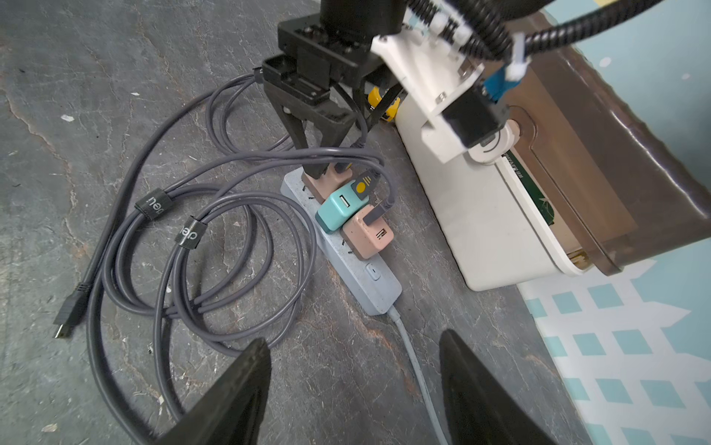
What's the sideways direction that gets the gripper clear of the grey power strip?
1: right 2: left
2: left
Is it at most 10 centimeters in a straight line from the gripper's fingertips to the teal charger?
1: No 2: Yes
1: No
Which direction in the image, down or up, should the teal charger be moved toward the grey power strip?
1: down 2: up
1: down
Does pushing the gripper 7.6 centimeters ahead make its fingertips undershoot the grey power strip?
1: No 2: Yes
2: Yes
